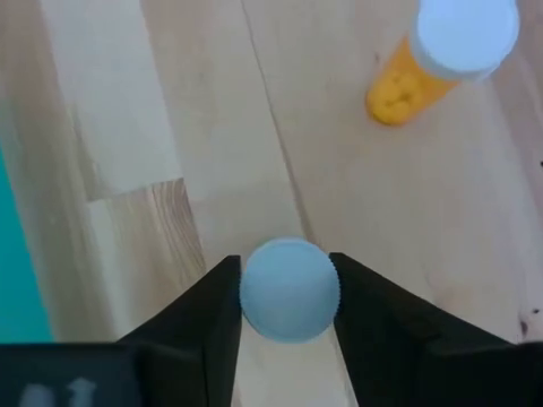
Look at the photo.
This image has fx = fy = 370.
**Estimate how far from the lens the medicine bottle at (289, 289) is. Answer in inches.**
Around 3.7 in.

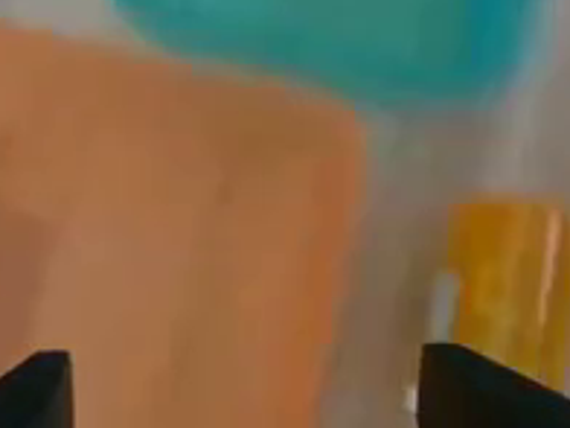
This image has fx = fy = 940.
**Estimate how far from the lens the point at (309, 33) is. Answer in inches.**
Around 13.2 in.

